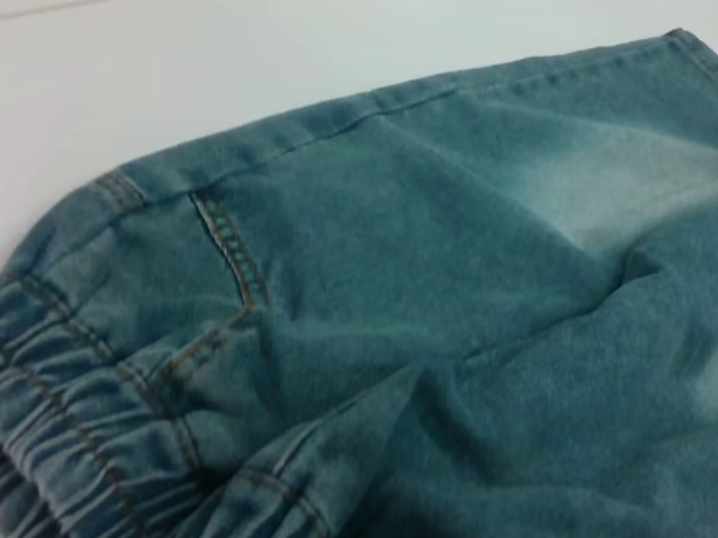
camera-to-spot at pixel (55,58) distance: 36.5 cm
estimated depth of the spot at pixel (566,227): 37.7 cm
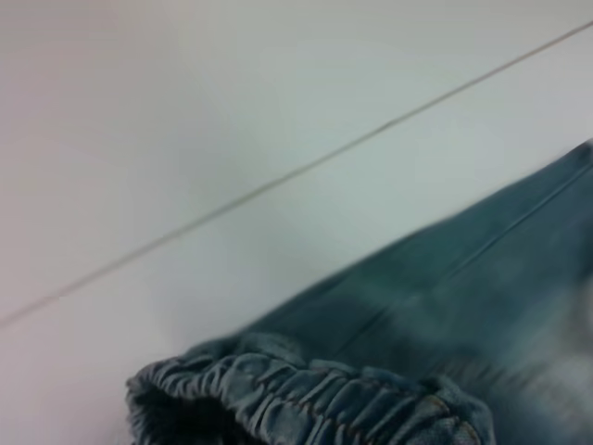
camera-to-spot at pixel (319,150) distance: 46.2 cm
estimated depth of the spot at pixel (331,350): 34.1 cm
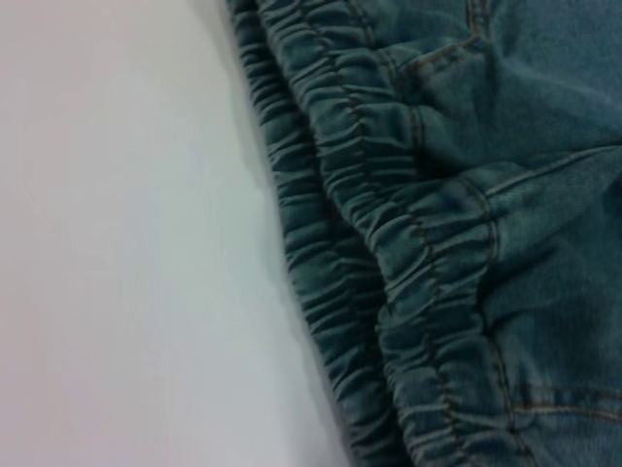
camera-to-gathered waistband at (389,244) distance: 19.8 cm
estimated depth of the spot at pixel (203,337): 19.4 cm
